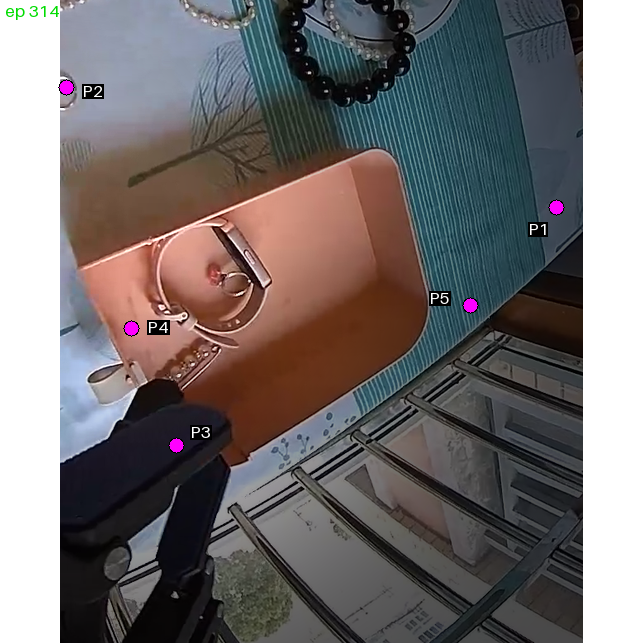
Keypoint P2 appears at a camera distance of 21.1cm.
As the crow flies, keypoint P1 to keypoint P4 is 38.6cm.
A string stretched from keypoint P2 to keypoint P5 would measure 33.2cm.
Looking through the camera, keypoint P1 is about 44.0cm away.
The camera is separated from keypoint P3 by 10.3cm.
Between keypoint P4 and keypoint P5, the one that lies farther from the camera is keypoint P5.
